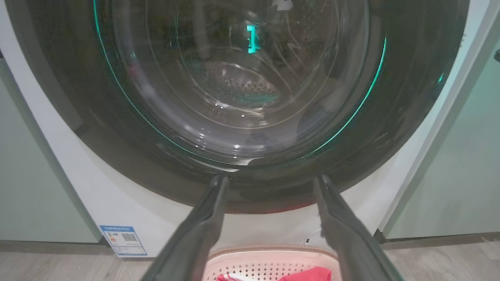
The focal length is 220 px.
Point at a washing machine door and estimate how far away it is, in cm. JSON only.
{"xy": [394, 134], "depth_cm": 30.0}
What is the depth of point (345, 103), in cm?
30.7
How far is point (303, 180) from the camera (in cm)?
35.1
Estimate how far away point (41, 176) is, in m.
0.364
